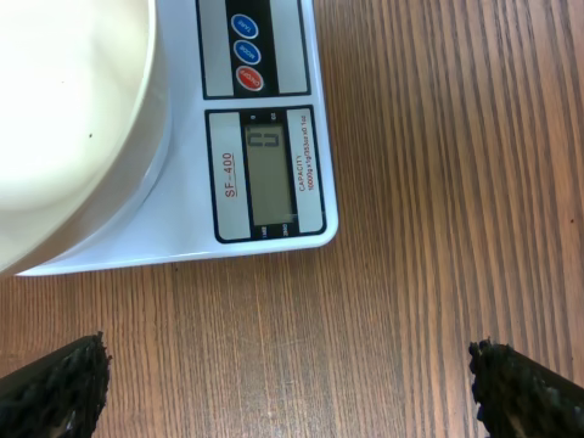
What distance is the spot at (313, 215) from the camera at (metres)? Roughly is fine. Approx. 0.20 metres
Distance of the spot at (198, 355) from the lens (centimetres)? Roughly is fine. Approx. 21 centimetres
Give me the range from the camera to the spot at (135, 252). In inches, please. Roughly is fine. Approx. 8 inches
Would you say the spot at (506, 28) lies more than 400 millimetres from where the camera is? No
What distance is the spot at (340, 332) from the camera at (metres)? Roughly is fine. Approx. 0.21 metres
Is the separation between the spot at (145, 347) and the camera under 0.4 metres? Yes
